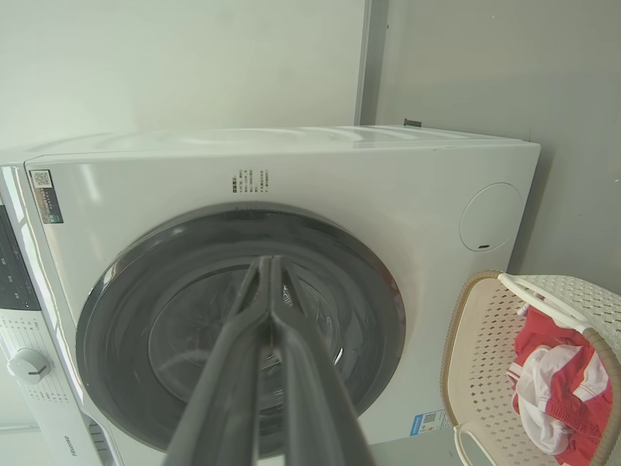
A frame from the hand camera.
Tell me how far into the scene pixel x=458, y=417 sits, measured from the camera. 52.6 cm
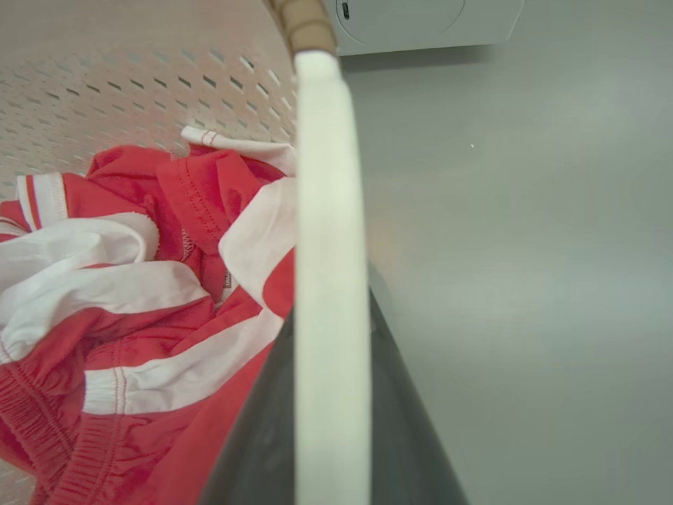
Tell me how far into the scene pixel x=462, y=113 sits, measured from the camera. 20.7 cm
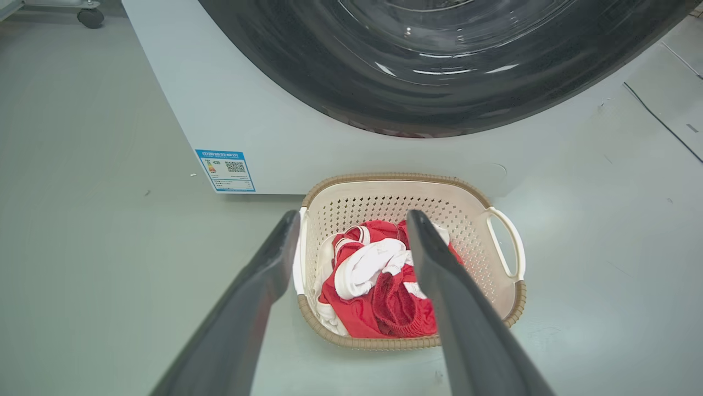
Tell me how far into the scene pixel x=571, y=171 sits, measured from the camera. 74.0 cm
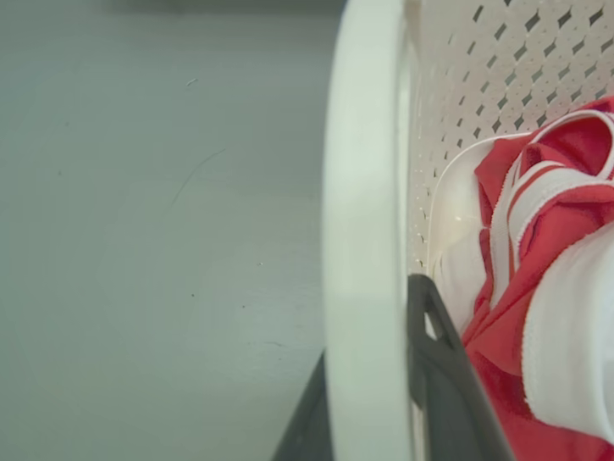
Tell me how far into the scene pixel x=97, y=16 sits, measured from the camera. 28.5 cm
